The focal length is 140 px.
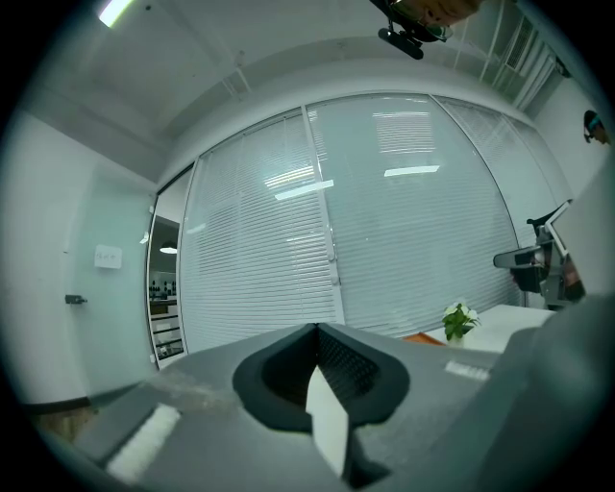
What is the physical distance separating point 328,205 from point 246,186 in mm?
511

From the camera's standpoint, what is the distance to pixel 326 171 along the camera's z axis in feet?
2.164

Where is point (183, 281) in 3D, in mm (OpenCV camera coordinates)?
(-871, 238, 802)

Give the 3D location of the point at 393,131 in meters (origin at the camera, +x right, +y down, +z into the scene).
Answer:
(0.465, -0.640, 0.608)

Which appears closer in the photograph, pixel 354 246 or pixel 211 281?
pixel 354 246

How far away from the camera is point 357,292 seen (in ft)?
1.791

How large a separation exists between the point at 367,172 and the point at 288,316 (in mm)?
750

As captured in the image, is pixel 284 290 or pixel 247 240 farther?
pixel 247 240

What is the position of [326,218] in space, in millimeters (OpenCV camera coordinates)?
(74, -123, 622)

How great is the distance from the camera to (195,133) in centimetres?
111.0

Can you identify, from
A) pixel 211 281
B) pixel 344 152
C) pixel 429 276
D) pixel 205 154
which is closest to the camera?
pixel 429 276

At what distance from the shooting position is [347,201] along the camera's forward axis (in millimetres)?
612

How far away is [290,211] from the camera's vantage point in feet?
2.226

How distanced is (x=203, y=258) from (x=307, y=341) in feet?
3.126

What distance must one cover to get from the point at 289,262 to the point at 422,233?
1.922 feet

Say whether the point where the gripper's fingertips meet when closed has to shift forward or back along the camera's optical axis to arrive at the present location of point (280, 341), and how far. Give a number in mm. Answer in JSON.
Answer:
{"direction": "back", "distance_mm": 39}

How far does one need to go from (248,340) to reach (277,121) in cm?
126.0

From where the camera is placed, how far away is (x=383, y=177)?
587mm

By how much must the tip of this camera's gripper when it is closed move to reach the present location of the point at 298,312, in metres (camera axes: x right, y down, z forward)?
(-0.055, 0.232, 0.482)

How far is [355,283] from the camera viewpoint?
55.4 centimetres

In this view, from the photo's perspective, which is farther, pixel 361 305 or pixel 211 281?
pixel 211 281

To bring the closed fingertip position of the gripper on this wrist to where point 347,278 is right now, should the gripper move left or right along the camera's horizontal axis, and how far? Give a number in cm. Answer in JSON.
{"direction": "right", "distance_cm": 14.5}

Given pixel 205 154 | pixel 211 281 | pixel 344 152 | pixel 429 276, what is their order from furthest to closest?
pixel 205 154
pixel 211 281
pixel 344 152
pixel 429 276

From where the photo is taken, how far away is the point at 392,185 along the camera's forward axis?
22.53 inches

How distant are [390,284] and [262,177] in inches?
33.16

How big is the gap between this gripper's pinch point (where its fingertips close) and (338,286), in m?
0.481

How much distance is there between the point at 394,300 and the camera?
505 millimetres
